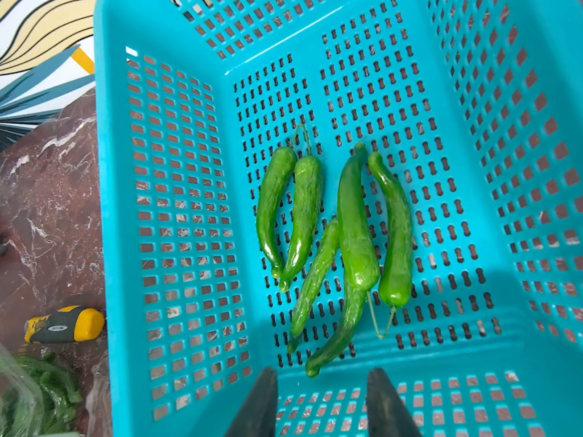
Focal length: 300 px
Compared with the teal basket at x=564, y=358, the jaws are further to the left in the image.
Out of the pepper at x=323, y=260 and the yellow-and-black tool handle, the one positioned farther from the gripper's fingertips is the yellow-and-black tool handle.
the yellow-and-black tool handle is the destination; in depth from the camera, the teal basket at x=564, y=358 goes farther
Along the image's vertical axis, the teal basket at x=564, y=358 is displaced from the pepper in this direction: down.
